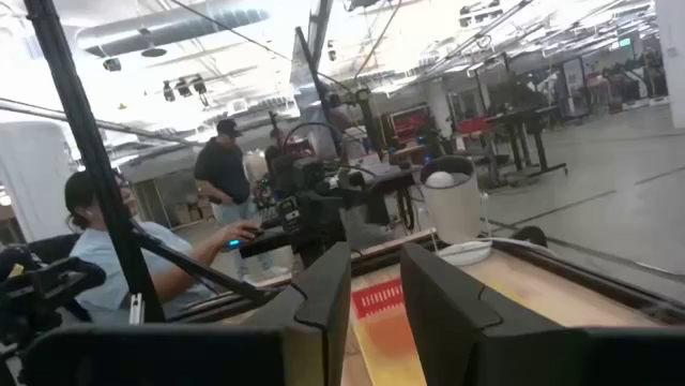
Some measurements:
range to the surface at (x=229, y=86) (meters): 3.766
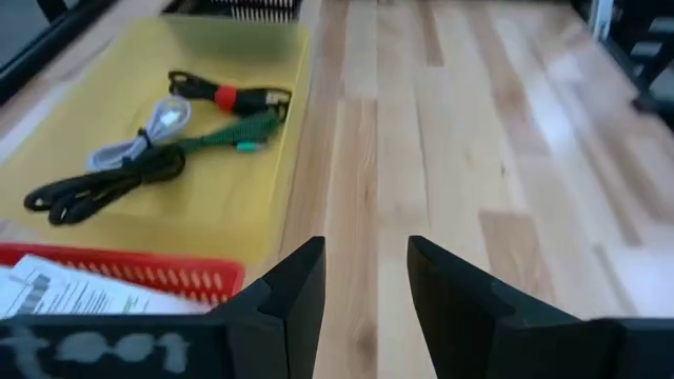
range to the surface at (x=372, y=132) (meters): 0.355
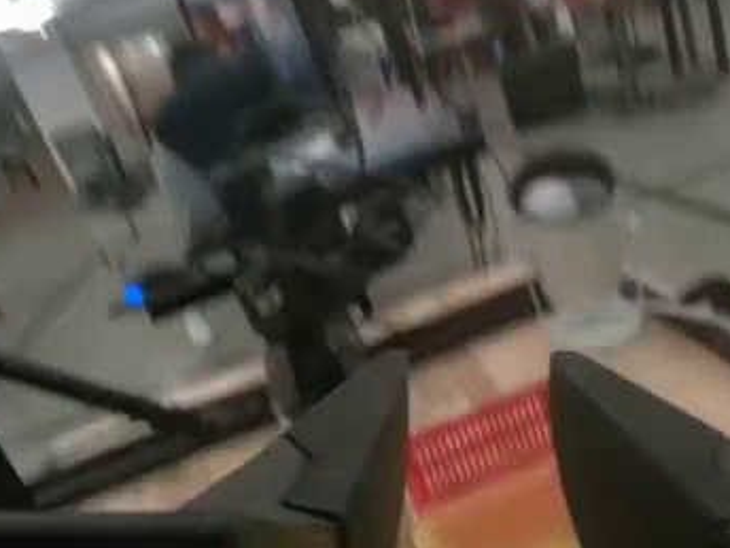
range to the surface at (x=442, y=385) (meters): 0.749
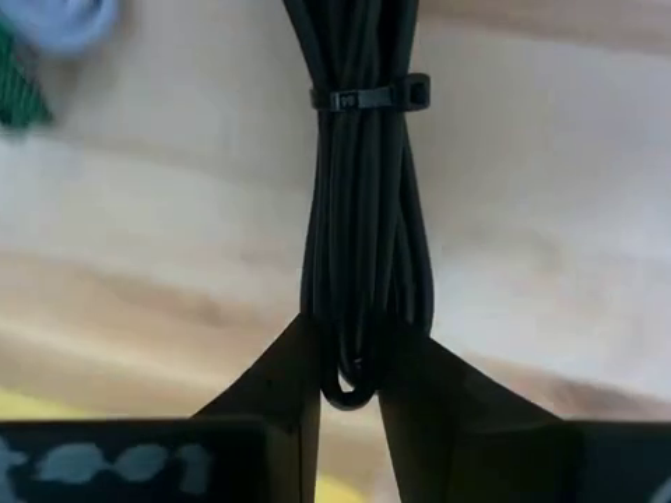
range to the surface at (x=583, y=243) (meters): 0.117
